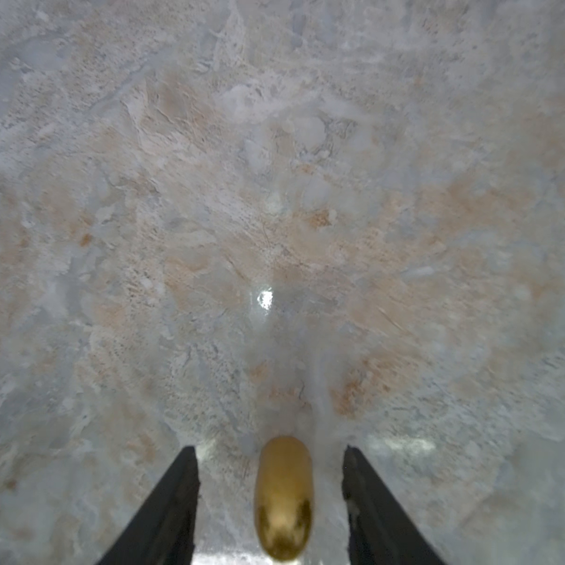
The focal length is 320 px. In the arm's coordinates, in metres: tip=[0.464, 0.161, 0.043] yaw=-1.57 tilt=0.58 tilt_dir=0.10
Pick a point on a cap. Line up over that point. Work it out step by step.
Cap: pixel (284, 500)
Where the gripper would land: (277, 463)
Offset right in the image ≈ 0.002 m
Offset up in the image ≈ -0.004 m
Image right, in the arm's axes = (cos(yaw), sin(yaw)) = (cos(-1.57), sin(-1.57)) = (0.001, -1.000)
Image up, in the arm's axes = (-sin(yaw), cos(yaw)) = (1.000, 0.001)
Move = offset right * image right + offset up * image up = 0.002 * (0.001, -1.000) + (-0.004) * (1.000, 0.001) = (-0.004, -0.002) m
New position = tip + move = (0.464, 0.161) + (-0.004, -0.002) = (0.460, 0.159) m
Length of the move = sqrt((-0.004)^2 + (-0.002)^2) = 0.004 m
Already lined up (within 0.02 m)? 0.004 < 0.02, so yes
